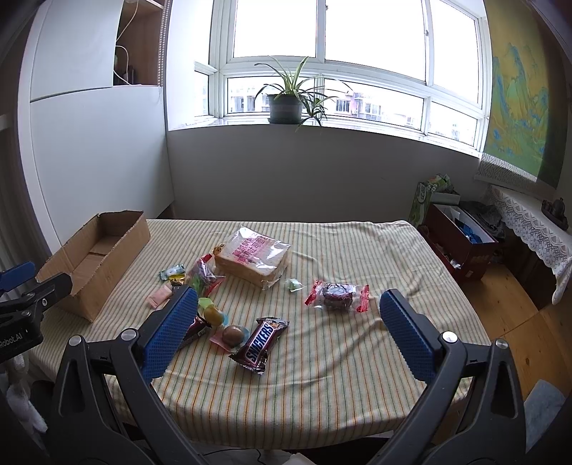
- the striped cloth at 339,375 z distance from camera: 198 mm
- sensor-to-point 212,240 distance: 424 mm
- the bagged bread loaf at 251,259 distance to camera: 329 mm
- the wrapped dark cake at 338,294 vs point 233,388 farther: The wrapped dark cake at 338,294
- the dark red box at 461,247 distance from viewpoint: 576 mm
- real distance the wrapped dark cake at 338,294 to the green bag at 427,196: 758 mm
